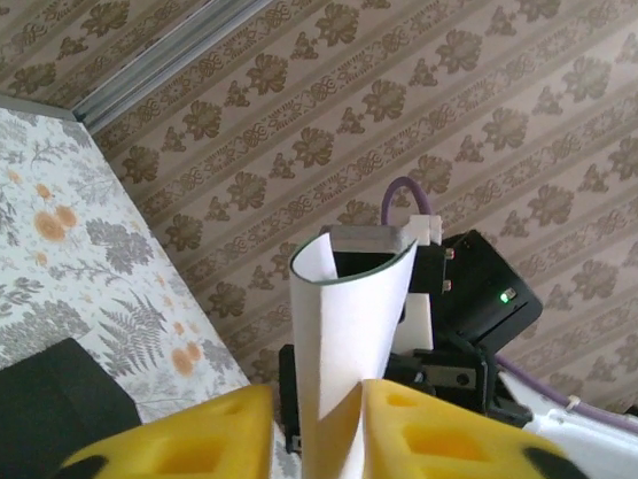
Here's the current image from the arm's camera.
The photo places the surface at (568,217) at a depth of 0.72 m.
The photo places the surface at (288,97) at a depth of 0.74 m.
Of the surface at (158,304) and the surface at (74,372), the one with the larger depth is the surface at (158,304).
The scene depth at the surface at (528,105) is 0.70 m.
